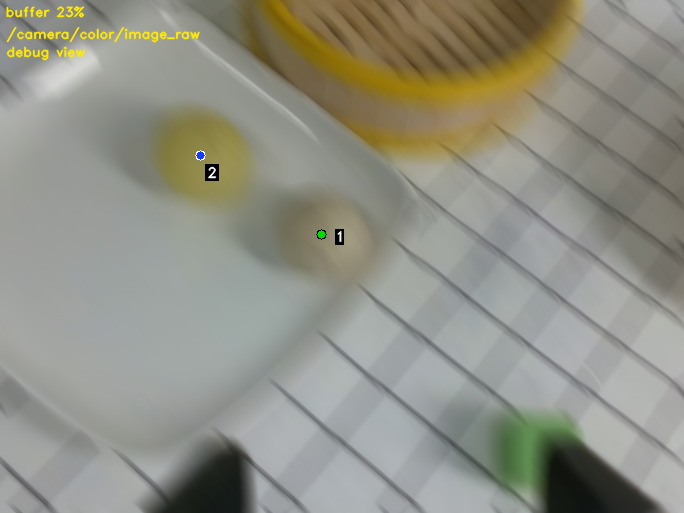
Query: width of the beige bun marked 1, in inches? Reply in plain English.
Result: That'd be about 2.0 inches.
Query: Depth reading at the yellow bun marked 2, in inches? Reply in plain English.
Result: Somewhere near 16.3 inches.
